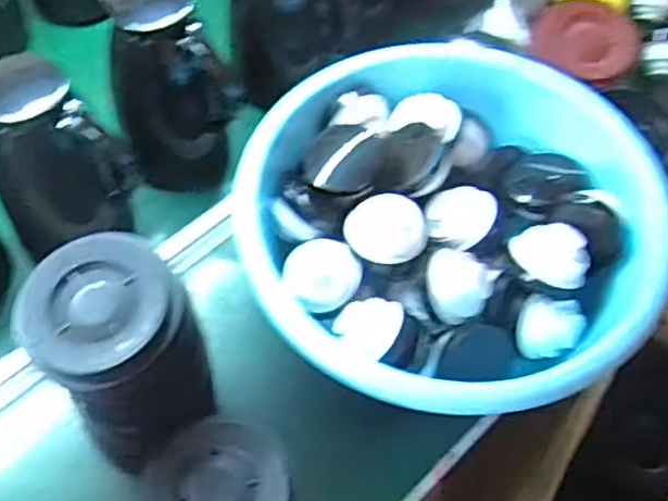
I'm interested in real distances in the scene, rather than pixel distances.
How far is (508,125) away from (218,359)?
1.270 feet

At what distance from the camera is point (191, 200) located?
0.826 meters

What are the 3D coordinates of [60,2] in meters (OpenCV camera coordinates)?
(-0.363, -0.327, 0.927)

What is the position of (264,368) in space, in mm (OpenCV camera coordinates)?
(-72, 123, 726)

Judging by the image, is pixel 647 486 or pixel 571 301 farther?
pixel 647 486

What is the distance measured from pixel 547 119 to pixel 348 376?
33.1 cm

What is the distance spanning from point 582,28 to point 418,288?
43.6 cm

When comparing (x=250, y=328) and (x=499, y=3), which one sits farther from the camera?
(x=499, y=3)

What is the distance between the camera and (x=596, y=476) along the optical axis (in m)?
0.804

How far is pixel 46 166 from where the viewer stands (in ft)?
2.165

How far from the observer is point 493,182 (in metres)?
0.772

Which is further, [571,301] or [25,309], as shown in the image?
[571,301]

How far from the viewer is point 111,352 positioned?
0.498m

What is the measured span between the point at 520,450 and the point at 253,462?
0.315 m

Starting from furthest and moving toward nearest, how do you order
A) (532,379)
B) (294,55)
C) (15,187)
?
(294,55), (15,187), (532,379)

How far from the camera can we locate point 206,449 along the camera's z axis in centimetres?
56.5

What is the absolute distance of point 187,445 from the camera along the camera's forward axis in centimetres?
55.9

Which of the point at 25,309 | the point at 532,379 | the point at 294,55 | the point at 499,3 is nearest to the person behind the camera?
the point at 25,309

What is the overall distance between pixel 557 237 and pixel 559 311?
0.232ft

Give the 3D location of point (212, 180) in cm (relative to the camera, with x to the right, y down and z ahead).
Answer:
(-14.4, -8.2, 83.0)

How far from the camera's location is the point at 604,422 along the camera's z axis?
32.32 inches

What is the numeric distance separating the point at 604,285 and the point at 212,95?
1.469ft

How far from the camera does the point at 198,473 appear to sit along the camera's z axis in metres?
0.553
